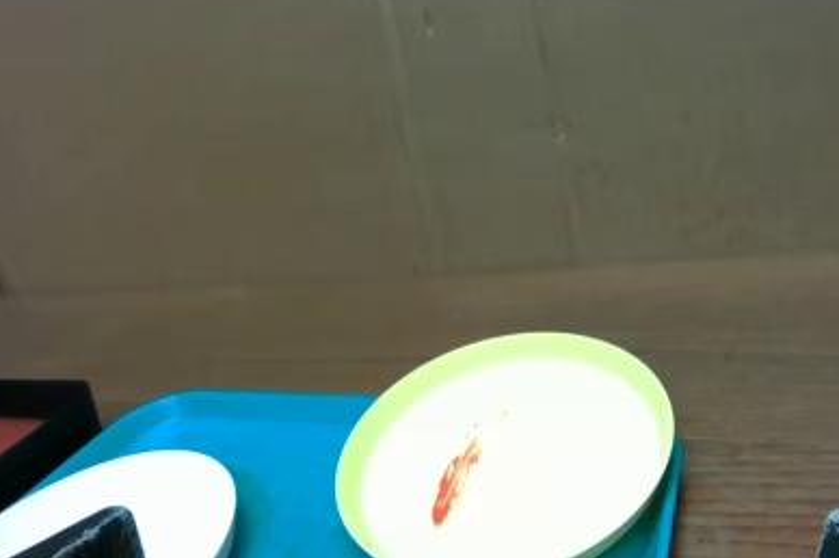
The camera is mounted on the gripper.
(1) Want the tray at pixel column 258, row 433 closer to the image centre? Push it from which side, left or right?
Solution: left
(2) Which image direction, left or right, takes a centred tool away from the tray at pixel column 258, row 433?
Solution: right
